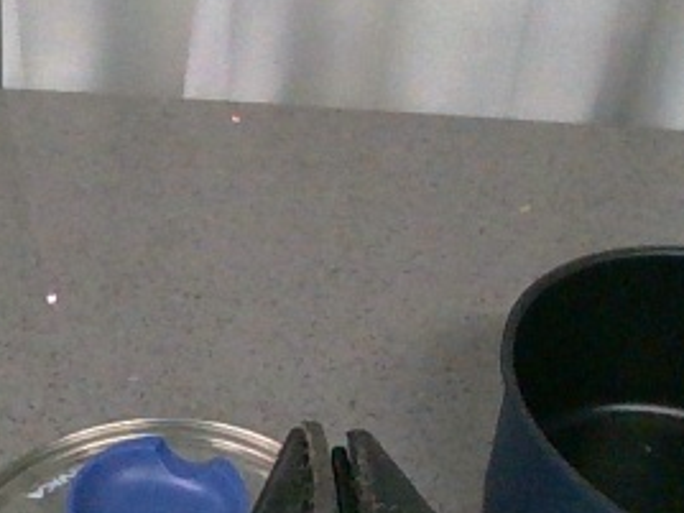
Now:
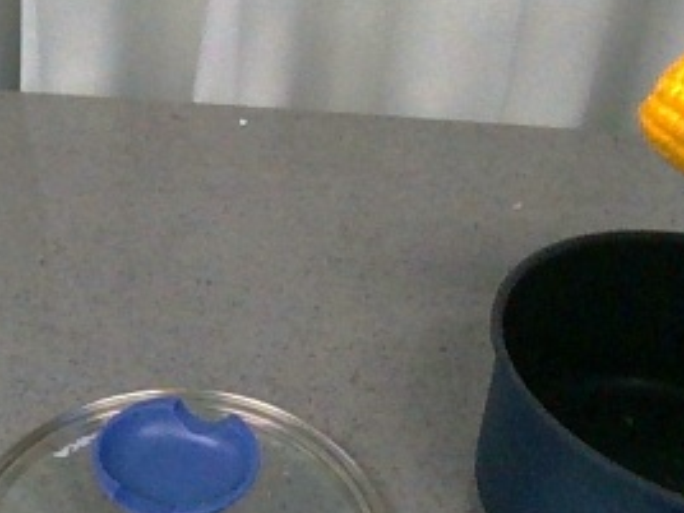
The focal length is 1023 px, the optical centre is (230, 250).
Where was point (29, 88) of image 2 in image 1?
[11, 83]
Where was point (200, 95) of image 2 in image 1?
[190, 90]
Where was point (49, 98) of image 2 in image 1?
[32, 94]
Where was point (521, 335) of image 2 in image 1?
[533, 360]
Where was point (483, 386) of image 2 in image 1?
[491, 412]
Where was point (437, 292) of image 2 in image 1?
[440, 306]
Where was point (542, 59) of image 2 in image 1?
[549, 54]
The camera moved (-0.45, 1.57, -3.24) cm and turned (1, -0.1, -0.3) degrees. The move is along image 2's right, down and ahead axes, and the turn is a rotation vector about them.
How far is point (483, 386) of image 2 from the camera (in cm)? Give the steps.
Match in image 1: (491, 412)
Lens distortion: small
Without the rotation = (491, 412) rotated by (-1, 0.1, 0.3) degrees = (493, 432)
Disparity in y = 432 - 386 = 46 px
Pixels from centre = 432 - 250 = 182 px
Depth = (focal length * move down - pixels from centre * move ahead) / disparity = (1023 * 1.57 - 182 * (-3.24)) / 46 = (1606.11 - (-589.68)) / 46 = 2195.79 / 46 = 47.7 cm
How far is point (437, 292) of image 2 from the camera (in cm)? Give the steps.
Match in image 1: (440, 306)
Lens distortion: small
Without the rotation = (440, 306) rotated by (-1, 0.1, 0.3) degrees = (442, 325)
Disparity in y = 325 - 292 = 33 px
Pixels from centre = 325 - 250 = 75 px
Depth = (focal length * move down - pixels from centre * move ahead) / disparity = (1023 * 1.57 - 75 * (-3.24)) / 33 = (1606.11 - (-243)) / 33 = 1849.11 / 33 = 56.0 cm
